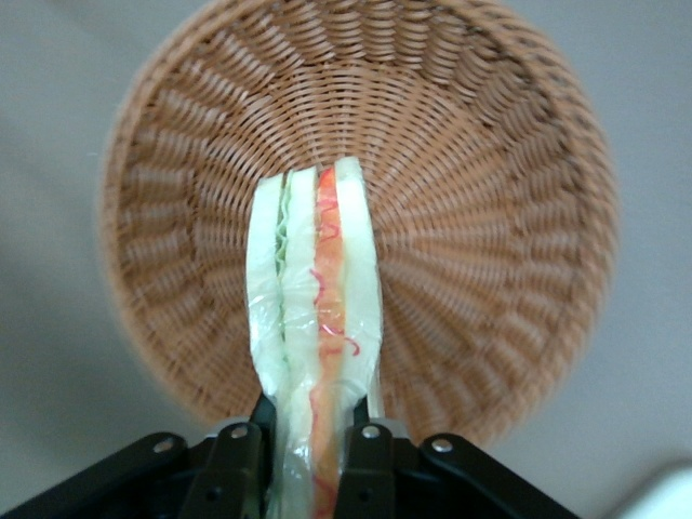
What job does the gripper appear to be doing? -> Moving a sandwich to or from a basket.
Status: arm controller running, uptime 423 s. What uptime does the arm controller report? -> 423 s
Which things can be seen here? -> A wrapped sandwich, a round wicker basket, black gripper jaws and part of a pale object are in view on a grey surface.
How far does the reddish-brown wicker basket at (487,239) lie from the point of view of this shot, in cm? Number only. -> 26.9
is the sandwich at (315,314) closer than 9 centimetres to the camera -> No
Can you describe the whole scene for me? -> A black gripper is holding a wrapped sandwich with white bread and green and orange-red layers. Behind it is a round, woven brown basket on a plain grey surface. A pale object is partly visible in the bottom right corner.
